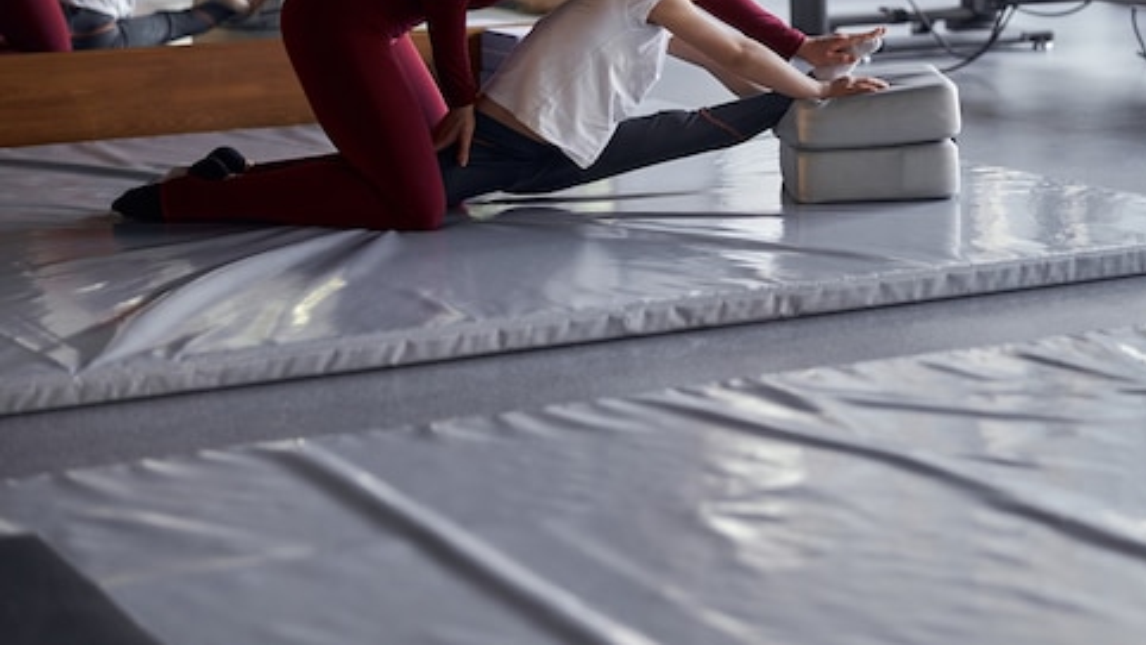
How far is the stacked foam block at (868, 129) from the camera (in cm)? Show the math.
Endpoints: (776, 133), (960, 133)
True span ≈ 32.8 cm
Span in pixels = 960 − 776 = 184 px
Focal length ≈ 2190 px
Distance from the camera = focal length × true span ÷ span in pixels = 2190 × 32.8 ÷ 184 = 390.4 cm
